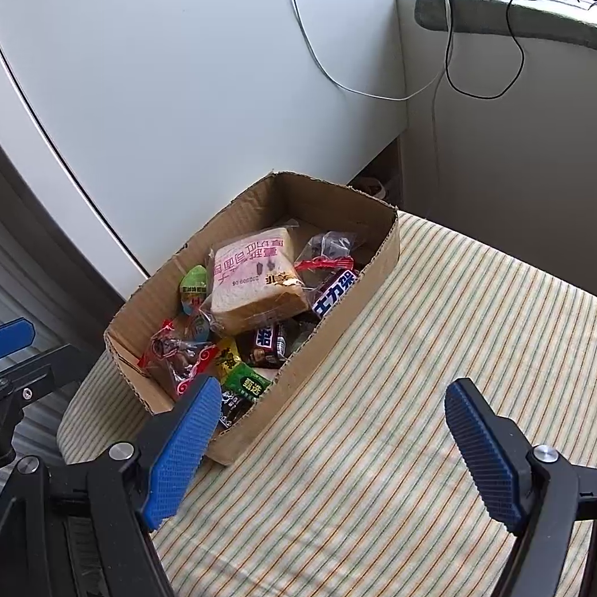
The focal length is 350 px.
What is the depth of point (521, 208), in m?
0.66
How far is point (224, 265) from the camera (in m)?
0.30
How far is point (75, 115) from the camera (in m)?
0.22
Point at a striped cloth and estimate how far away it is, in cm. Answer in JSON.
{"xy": [348, 542], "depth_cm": 20.1}
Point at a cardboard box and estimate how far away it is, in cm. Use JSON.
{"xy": [320, 206], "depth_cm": 36.2}
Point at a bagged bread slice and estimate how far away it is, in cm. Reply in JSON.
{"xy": [256, 291], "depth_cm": 27.6}
